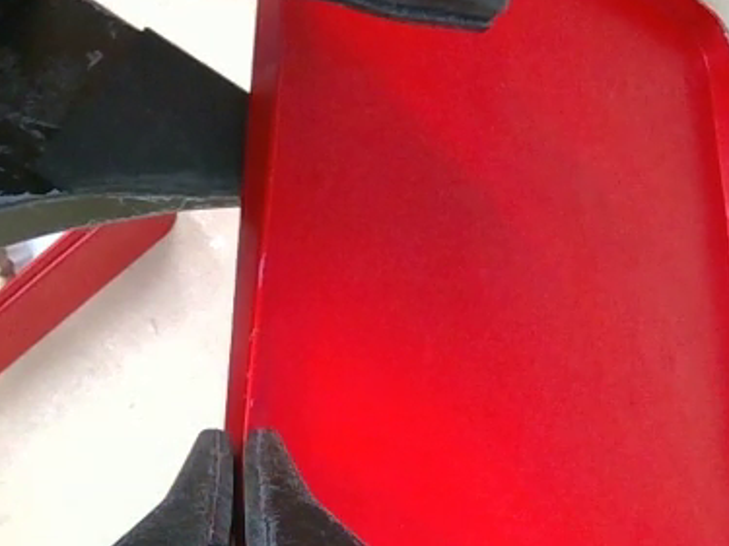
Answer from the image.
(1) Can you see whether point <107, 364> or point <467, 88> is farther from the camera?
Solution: point <107, 364>
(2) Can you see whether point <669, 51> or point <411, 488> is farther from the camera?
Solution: point <669, 51>
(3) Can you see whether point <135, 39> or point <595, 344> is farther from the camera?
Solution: point <595, 344>
